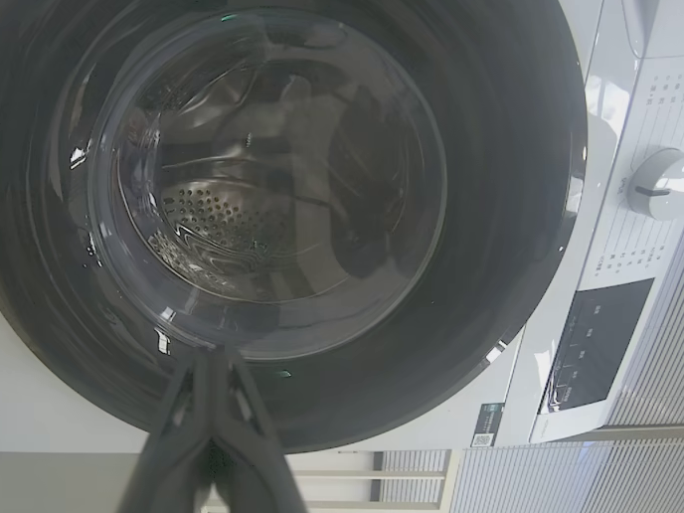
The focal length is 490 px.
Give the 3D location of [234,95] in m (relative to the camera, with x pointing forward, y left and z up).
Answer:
(0.373, 0.083, 0.125)

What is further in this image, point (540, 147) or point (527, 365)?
point (527, 365)

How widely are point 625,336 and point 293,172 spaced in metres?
0.348

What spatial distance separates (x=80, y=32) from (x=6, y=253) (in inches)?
6.91

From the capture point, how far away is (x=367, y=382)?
0.445 meters

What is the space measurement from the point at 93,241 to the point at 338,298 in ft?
0.718

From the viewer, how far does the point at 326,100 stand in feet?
1.244

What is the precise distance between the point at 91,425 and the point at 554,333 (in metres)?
0.469

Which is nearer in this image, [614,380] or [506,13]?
[506,13]

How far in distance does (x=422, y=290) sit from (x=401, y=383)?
0.279 feet

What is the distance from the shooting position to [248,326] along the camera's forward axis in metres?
0.452

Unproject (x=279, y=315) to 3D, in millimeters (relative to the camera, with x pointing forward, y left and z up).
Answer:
(453, 58, -57)

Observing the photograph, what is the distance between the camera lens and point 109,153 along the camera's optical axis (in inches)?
14.20

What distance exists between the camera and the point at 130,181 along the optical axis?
0.383m

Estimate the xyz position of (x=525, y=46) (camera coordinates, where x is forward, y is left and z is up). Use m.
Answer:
(0.332, -0.110, 0.129)

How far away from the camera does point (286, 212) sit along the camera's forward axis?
0.419 m

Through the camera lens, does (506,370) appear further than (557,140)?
Yes

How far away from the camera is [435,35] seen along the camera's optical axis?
0.341 meters

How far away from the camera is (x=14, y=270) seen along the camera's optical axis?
0.336 metres

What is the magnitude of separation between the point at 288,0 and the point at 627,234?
33.0 centimetres

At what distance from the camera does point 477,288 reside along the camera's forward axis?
0.415 meters
